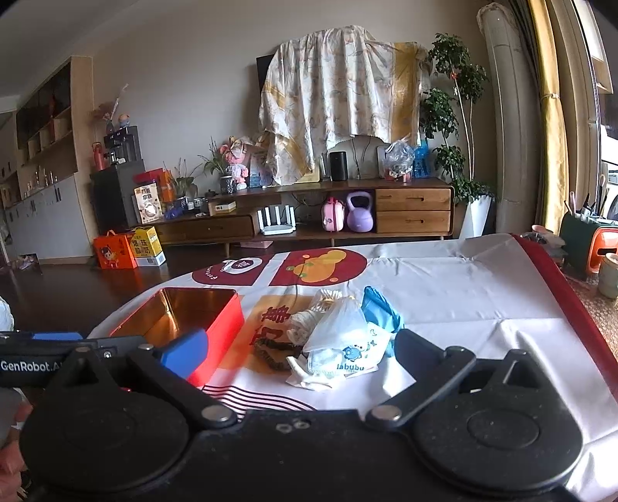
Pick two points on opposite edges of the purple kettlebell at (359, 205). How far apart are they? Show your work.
True size ~ 26.6 cm
Edge pixels: (359, 191), (360, 232)
Apparent size = sqrt((360 - 359)**2 + (232 - 191)**2) = 41 px
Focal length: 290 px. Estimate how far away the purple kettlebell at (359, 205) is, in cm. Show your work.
Distance from the camera = focal length * true size / apparent size = 290 * 26.6 / 41 = 188.1 cm
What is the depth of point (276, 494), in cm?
3.5
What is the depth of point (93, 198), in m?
2.31
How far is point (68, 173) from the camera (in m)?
2.28
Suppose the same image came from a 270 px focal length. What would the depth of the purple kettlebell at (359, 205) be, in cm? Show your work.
Distance from the camera = focal length * true size / apparent size = 270 * 26.6 / 41 = 175.2 cm
